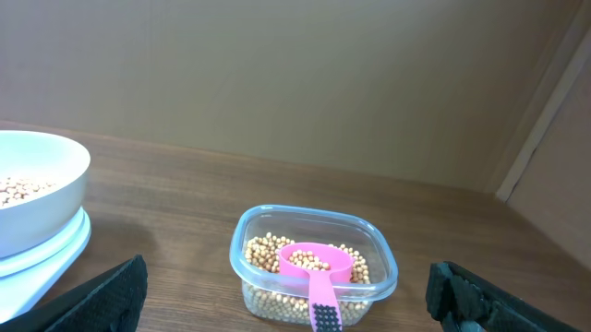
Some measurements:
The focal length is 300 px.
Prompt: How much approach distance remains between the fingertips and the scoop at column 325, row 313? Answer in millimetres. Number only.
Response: 72

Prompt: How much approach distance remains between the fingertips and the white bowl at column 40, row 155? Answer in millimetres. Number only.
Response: 240

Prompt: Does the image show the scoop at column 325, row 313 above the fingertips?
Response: no

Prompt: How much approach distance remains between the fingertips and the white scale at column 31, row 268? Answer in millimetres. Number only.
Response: 132

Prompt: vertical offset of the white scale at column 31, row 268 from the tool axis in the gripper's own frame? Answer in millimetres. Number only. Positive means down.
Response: +126

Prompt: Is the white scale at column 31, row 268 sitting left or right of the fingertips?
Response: left

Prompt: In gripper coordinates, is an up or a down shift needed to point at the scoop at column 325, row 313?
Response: down

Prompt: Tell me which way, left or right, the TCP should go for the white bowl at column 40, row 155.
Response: left

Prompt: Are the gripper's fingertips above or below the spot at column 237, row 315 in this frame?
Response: above

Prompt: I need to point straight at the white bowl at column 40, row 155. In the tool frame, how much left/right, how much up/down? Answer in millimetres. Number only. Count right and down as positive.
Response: [-291, +59]

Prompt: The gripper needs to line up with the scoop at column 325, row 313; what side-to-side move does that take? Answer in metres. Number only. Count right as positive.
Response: +0.022

